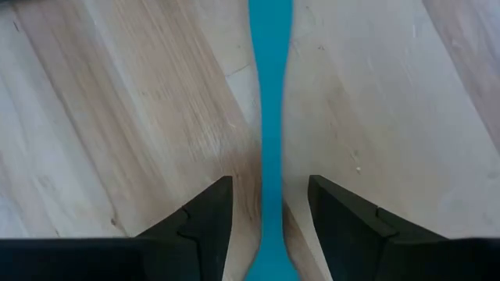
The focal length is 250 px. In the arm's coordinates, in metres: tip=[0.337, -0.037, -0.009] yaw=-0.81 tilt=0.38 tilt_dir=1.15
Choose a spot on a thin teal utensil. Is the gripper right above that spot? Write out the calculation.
Thin teal utensil: pixel (271, 268)
Going straight down, the gripper lands at: (275, 185)
Error right in the picture ~ -0.002 m
Error up in the picture ~ -0.038 m
Picture right, in the arm's axes = (cos(yaw), sin(yaw)) = (cos(-0.81), sin(-0.81)) = (0.689, -0.724)
Picture up, in the arm's axes = (-sin(yaw), cos(yaw)) = (0.724, 0.689)
Move = error right * picture right + error up * picture up = -0.002 * (0.689, -0.724) + (-0.038) * (0.724, 0.689) = (-0.029, -0.025) m
Target = tip + move = (0.337, -0.037) + (-0.029, -0.025) = (0.308, -0.062) m
Length of the move = sqrt((-0.029)**2 + (-0.025)**2) = 0.038 m
Lined up (within 0.02 m)? 0.038 >= 0.02, so no
